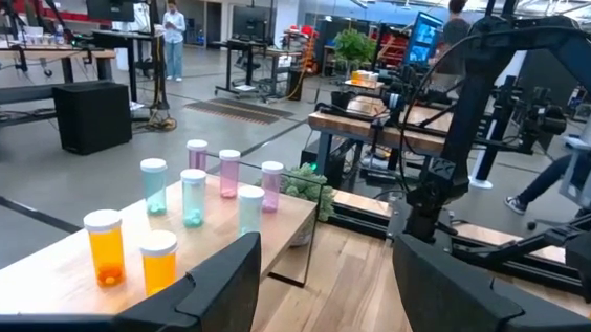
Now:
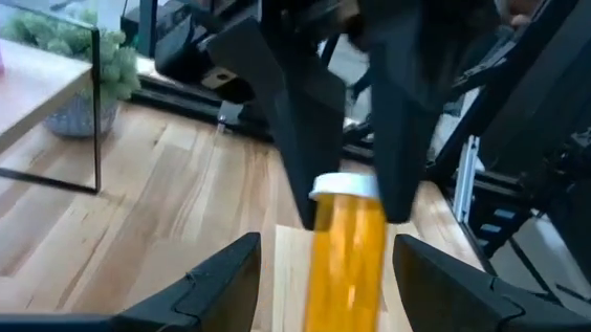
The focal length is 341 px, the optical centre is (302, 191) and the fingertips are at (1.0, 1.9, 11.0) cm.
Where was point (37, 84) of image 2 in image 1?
[291, 217]
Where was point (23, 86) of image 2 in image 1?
[284, 219]
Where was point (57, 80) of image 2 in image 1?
[302, 213]
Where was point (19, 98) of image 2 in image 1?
[286, 226]
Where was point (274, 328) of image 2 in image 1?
out of view
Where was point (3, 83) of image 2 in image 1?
[275, 217]
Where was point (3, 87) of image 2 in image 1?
[276, 220]
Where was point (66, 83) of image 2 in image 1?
[306, 216]
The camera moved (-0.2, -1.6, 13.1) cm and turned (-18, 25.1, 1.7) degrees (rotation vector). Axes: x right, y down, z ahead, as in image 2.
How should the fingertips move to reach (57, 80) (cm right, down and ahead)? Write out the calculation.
Same point in image 1: (302, 213)
Lens distortion: small
With the camera's turn undone = (302, 213) rotated by (18, -25.1, -1.7) degrees = (137, 101)
Shift in x = 137 - 57 = 80 px
Pixels from centre = 137 - 302 = -165 px
Depth = (focal length * move right - pixels from centre * move ahead) / shift = (341 * (-0.2) - (-165) * 13.1) / 80 = (-68.2 - (-2161.5)) / 80 = 2093.3 / 80 = 26.2 cm
Right of the camera ≈ -19.2 cm
Down from the camera ≈ -8.6 cm
Offset = (right, down, depth) - fingertips = (-19.2, -8.6, 26.2) - (1.0, 1.9, 11.0) = (-20.2, -10.5, 15.2) cm
Between the fingers? no
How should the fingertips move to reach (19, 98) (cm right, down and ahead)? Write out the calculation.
Same point in image 1: (286, 226)
Lens distortion: small
With the camera's turn undone = (286, 226) rotated by (18, -25.1, -1.7) degrees = (119, 116)
Shift in x = 119 - 19 = 100 px
Pixels from centre = 119 - 302 = -183 px
Depth = (focal length * move right - pixels from centre * move ahead) / shift = (341 * (-0.2) - (-183) * 13.1) / 100 = (-68.2 - (-2397.3)) / 100 = 2329.1 / 100 = 23.3 cm
Right of the camera ≈ -19.7 cm
Down from the camera ≈ -6.4 cm
Offset = (right, down, depth) - fingertips = (-19.7, -6.4, 23.3) - (1.0, 1.9, 11.0) = (-20.7, -8.3, 12.3) cm
Between the fingers? no
